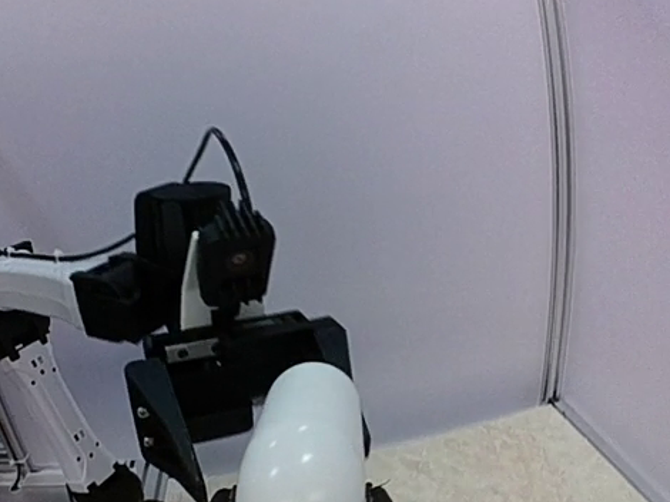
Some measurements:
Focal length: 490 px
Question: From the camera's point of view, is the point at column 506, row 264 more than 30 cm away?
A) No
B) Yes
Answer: B

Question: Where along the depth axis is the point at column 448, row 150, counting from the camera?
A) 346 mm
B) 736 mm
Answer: B

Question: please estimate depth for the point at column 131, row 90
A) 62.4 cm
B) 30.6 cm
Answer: A

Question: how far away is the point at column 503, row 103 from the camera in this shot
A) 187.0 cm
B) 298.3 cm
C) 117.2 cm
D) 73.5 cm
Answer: D

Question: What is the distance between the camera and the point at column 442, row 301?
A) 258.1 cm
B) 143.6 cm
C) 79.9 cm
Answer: C

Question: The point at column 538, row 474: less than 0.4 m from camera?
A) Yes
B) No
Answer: B

